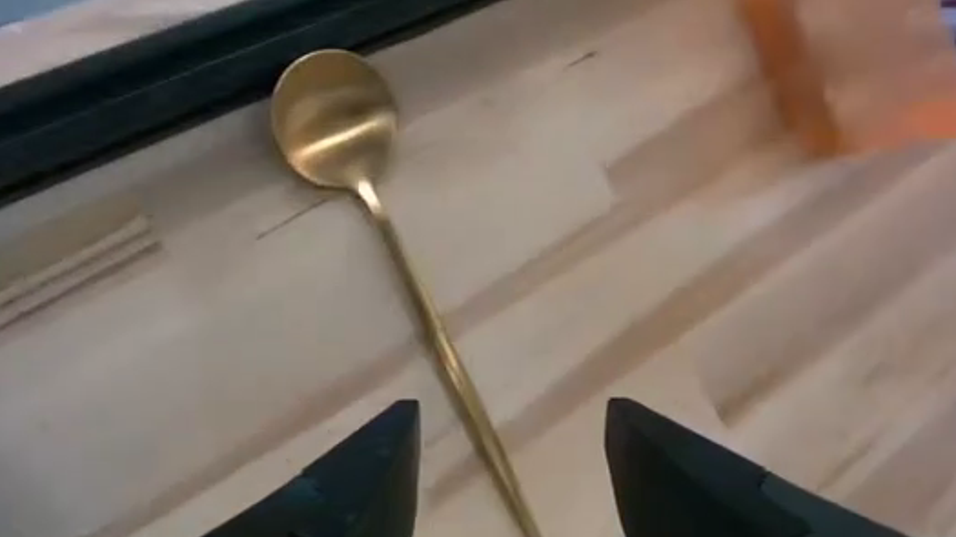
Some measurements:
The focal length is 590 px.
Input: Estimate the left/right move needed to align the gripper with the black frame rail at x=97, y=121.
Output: 10.7 centimeters left
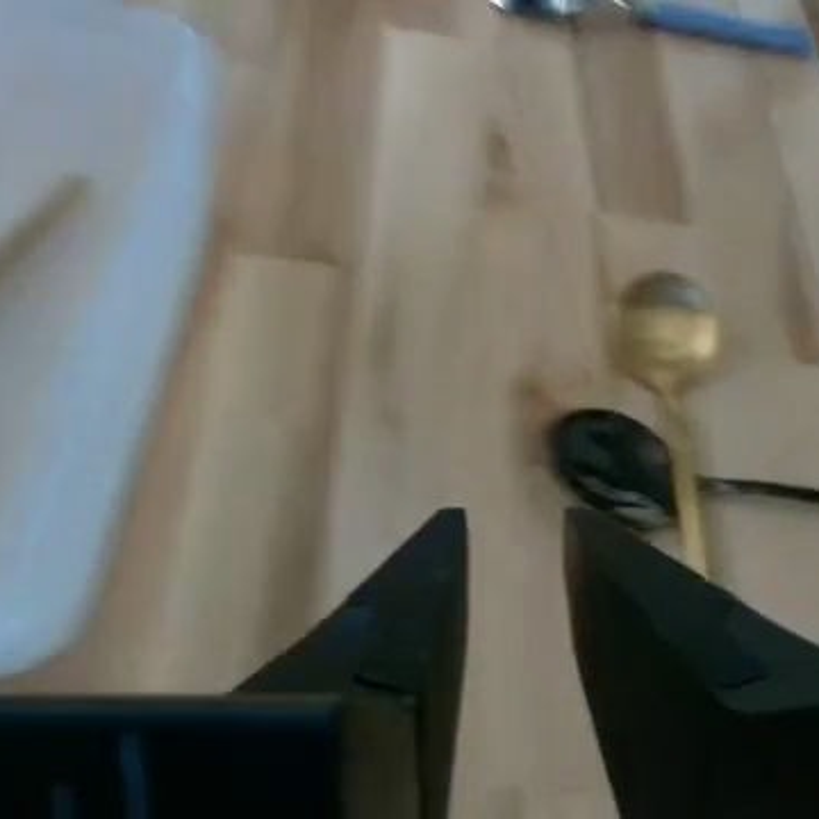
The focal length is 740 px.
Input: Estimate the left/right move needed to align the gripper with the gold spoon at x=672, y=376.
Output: 6.6 centimeters right
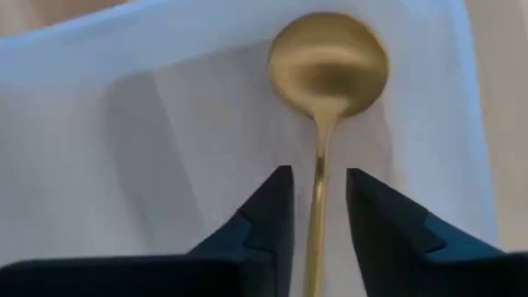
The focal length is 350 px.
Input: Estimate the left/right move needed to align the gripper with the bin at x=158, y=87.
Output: 6.7 centimeters left
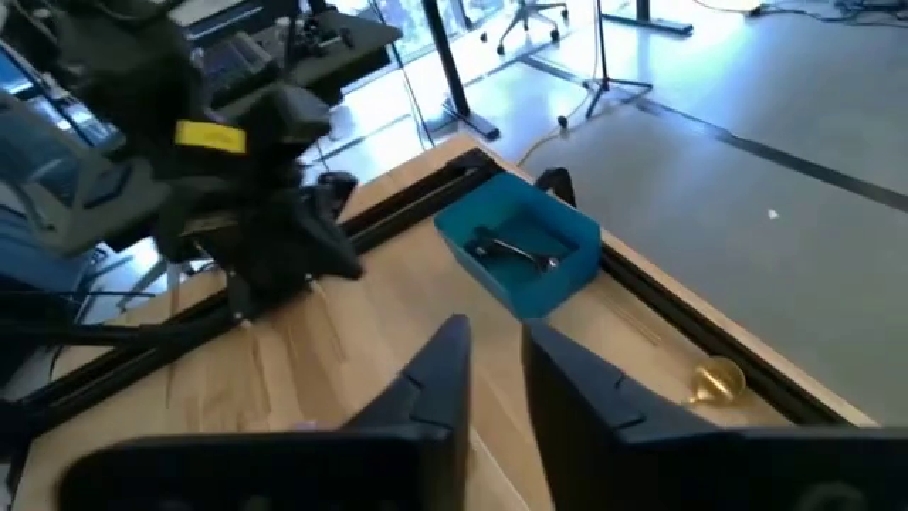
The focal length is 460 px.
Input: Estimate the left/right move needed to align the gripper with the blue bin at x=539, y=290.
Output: 6.8 centimeters right
